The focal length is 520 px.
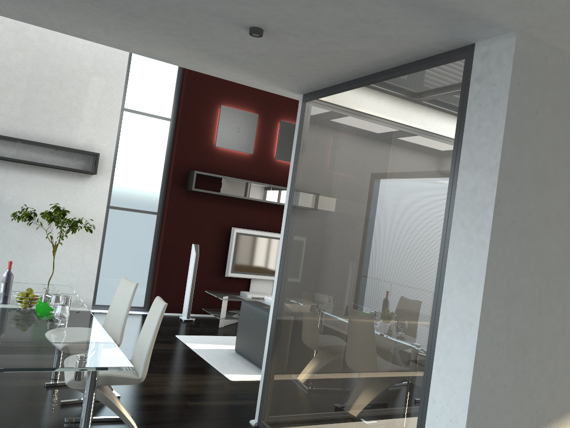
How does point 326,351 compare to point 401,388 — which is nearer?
point 401,388

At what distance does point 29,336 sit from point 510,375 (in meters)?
2.75

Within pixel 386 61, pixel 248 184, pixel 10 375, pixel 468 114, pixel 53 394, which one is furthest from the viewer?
pixel 248 184

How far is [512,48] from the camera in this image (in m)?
2.52

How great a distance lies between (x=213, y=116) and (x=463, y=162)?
6243 millimetres

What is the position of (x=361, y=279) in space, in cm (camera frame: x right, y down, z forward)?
(48, 41, 329)

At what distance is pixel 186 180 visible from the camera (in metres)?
8.26

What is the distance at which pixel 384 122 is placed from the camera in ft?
10.9

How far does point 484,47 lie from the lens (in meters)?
2.68

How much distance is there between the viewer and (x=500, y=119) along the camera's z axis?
2.53m

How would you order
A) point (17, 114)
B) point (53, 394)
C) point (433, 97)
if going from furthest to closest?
point (17, 114)
point (53, 394)
point (433, 97)

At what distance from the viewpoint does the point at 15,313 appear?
372cm

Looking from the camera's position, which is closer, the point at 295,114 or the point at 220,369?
the point at 220,369

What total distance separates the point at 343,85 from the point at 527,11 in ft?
5.21

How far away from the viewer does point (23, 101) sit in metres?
7.11

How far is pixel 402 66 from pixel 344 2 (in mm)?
874

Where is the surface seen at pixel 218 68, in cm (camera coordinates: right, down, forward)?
(-49, -107, 387)

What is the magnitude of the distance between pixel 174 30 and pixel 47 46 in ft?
16.2

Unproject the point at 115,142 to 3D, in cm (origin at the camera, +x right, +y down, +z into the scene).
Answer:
(-249, -105, 771)

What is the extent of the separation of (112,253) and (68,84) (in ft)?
8.30

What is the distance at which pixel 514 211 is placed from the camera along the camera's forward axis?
2565 millimetres

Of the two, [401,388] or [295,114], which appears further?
[295,114]

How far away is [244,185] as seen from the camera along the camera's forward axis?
332 inches
